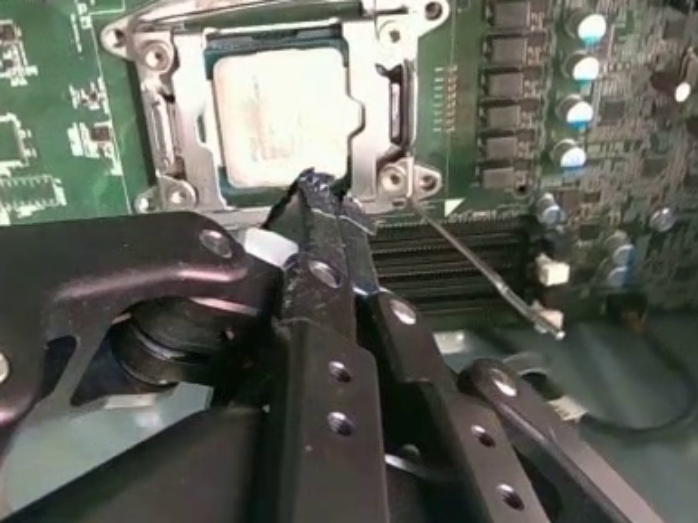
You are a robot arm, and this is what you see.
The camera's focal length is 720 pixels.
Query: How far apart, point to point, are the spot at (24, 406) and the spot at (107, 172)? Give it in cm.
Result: 17.8 cm.
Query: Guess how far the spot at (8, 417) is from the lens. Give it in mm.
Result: 63 mm.
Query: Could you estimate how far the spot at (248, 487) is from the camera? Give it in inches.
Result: 2.9 in.
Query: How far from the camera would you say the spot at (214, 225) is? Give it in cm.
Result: 11.5 cm.
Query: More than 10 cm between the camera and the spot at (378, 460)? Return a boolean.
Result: False
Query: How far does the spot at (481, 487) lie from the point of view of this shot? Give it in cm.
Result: 8.4 cm.
